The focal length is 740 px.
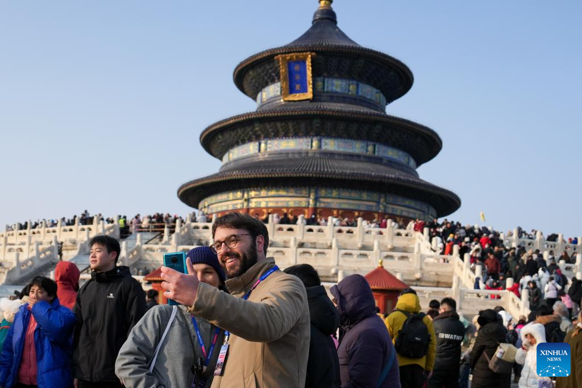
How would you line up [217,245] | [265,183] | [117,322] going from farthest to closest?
[265,183] > [117,322] > [217,245]

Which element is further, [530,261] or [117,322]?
[530,261]

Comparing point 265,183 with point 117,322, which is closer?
point 117,322

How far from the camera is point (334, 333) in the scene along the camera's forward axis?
185 inches

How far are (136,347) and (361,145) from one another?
3186 centimetres

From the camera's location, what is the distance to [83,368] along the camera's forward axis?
5.55 meters

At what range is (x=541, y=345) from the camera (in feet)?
20.8

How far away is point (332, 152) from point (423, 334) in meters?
28.7

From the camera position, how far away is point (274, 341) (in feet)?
10.9

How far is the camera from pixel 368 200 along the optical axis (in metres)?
33.7

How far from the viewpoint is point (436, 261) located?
66.4ft

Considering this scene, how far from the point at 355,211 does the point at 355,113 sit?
4.49 meters

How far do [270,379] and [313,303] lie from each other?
110 cm

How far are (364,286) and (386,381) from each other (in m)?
0.70

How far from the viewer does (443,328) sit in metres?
8.08

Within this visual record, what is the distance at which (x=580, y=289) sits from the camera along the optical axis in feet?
54.1

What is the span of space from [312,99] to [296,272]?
1288 inches

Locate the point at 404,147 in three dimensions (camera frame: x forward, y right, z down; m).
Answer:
(36.88, 5.66, -2.33)

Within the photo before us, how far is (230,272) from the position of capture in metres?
3.54

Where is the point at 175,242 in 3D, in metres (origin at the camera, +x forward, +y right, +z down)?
(22.77, -3.55, 1.49)

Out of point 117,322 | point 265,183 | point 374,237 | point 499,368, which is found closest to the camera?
point 117,322

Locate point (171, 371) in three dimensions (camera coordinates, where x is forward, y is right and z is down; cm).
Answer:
(395, -64, 95)
